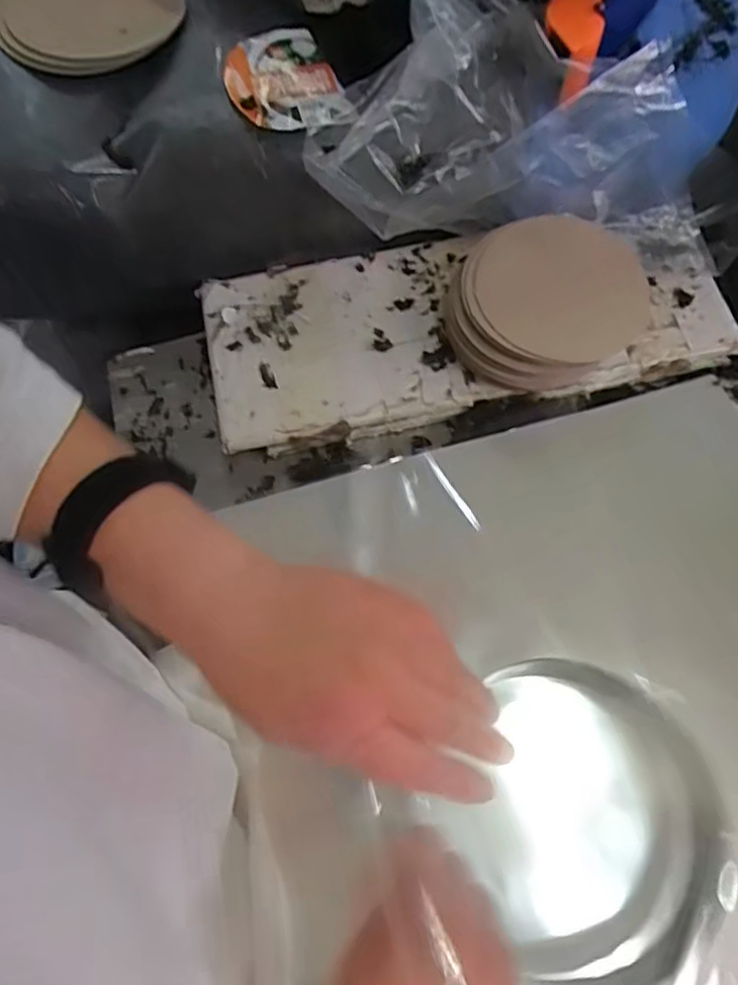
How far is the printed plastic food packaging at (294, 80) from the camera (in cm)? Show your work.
Edges: (257, 35), (303, 130)
Real size ≈ 8.7 cm
Size in pixels = sqrt((303 - 257)^2 + (130 - 35)^2) = 106 px
Focal length ≈ 630 px
Distance = focal length * real size / size in pixels = 630 * 8.7 / 106 = 51.7 cm
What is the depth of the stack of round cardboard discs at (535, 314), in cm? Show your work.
Edges: (443, 304), (650, 304)
Real size ≈ 17.1 cm
Size in pixels = 650 - 443 = 207 px
Distance = focal length * real size / size in pixels = 630 * 17.1 / 207 = 52.0 cm
